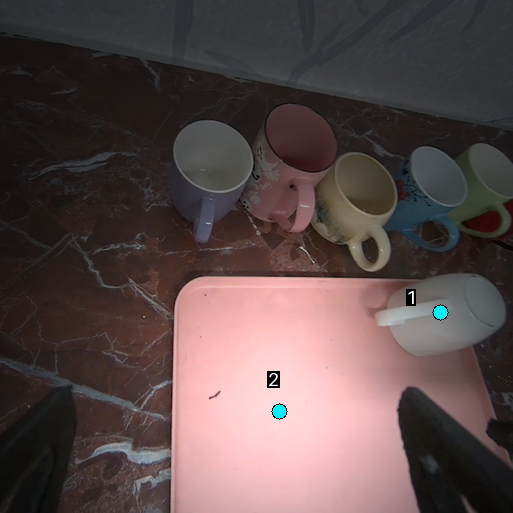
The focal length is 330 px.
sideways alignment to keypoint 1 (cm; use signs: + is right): 21.5
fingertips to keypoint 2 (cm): 27.8
